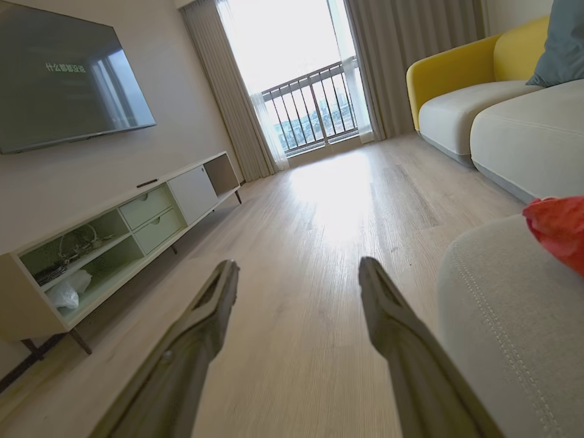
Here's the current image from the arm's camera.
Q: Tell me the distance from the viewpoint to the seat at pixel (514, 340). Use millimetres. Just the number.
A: 281
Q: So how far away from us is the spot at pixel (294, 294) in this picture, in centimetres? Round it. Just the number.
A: 111
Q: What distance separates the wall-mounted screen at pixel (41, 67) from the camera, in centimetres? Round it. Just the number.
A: 159
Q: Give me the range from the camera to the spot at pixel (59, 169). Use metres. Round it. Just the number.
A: 1.62
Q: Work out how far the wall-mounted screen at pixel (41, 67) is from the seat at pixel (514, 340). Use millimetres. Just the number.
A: 2246
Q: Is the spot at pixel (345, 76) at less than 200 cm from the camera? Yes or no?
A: No
